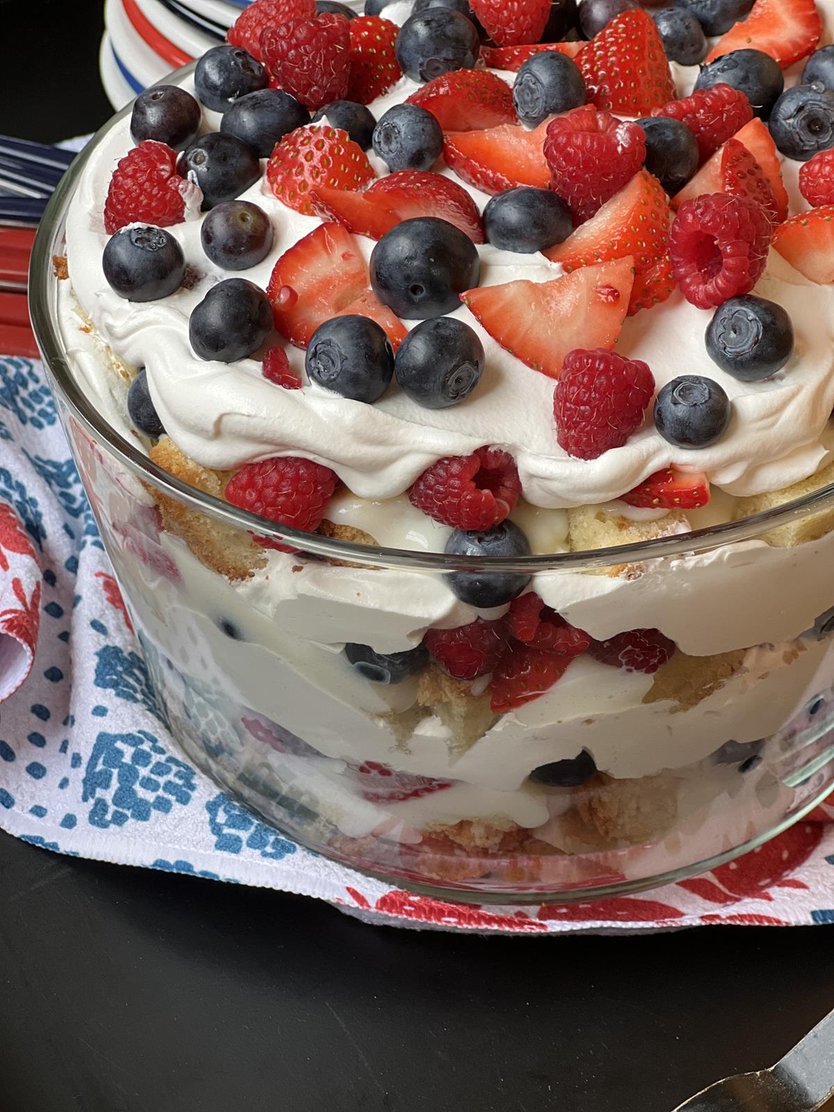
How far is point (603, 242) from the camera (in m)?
0.287
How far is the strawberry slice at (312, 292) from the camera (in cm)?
28.4
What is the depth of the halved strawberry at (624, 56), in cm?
33.1
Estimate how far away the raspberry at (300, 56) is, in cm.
33.3
